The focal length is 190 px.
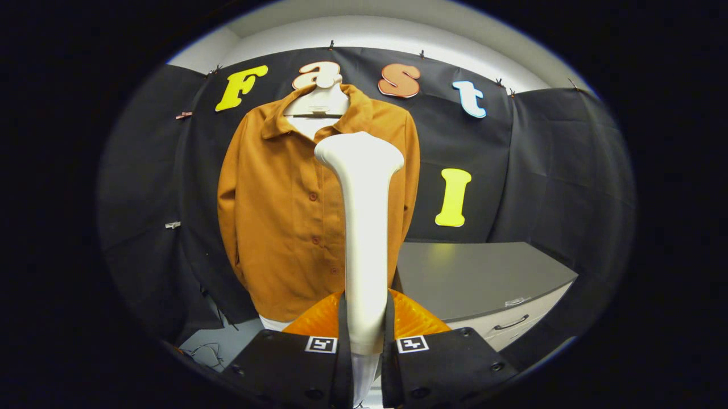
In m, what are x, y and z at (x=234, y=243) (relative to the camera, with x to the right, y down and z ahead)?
(-0.317, 0.084, 0.351)

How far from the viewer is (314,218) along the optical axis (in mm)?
352

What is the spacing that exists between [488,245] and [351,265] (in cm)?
53.4

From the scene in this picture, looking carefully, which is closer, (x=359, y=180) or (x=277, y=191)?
(x=359, y=180)

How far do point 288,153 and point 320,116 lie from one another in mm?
112

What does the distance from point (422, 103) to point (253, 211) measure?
0.818 m

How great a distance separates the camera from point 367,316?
104 millimetres

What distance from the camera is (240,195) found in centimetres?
32.7

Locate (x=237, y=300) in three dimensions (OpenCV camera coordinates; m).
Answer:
(-0.847, 0.652, 0.844)

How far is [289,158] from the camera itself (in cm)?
33.0

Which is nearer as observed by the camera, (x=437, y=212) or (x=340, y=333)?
(x=340, y=333)

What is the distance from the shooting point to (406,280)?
31.5 cm

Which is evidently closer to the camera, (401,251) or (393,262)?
(393,262)

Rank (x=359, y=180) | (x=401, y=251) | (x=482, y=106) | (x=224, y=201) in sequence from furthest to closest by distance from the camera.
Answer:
1. (x=482, y=106)
2. (x=401, y=251)
3. (x=224, y=201)
4. (x=359, y=180)

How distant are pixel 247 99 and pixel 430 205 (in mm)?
1060

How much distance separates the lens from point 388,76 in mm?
628

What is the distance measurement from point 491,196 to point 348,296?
97.4 centimetres

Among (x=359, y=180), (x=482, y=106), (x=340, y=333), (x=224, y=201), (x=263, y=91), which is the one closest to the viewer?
(x=340, y=333)

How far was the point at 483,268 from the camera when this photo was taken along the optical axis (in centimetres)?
35.0

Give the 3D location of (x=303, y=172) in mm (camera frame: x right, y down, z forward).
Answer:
(-124, -87, 337)

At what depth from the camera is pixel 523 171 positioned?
0.705 meters

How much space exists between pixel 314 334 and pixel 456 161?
0.885 metres

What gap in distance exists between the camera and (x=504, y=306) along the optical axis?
0.209 metres
